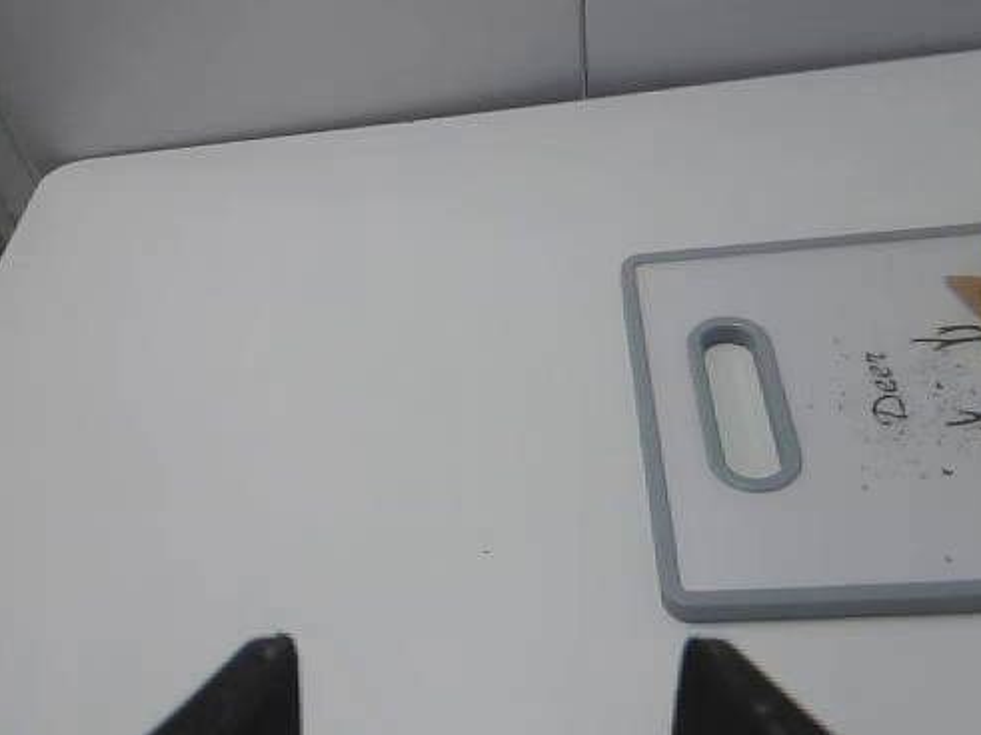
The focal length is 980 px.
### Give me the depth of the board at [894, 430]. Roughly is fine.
Around 17 inches

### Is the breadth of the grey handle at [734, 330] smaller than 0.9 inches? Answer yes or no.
No

